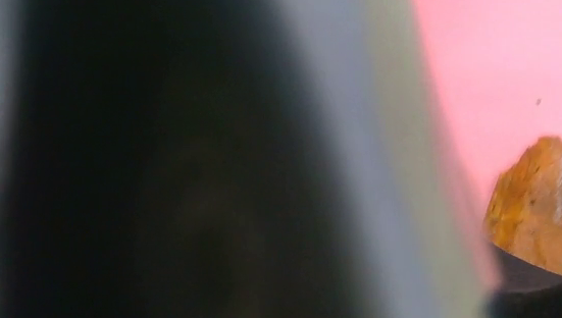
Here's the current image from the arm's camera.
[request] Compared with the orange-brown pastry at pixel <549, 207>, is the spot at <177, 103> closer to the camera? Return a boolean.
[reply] False
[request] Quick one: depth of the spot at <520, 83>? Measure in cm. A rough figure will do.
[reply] 21 centimeters
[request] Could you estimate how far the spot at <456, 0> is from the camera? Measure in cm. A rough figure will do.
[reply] 22 centimeters
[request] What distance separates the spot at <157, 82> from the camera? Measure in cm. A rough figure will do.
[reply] 27 centimeters
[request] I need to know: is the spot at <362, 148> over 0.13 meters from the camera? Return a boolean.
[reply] True
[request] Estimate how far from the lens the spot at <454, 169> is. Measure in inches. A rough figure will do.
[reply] 9 inches
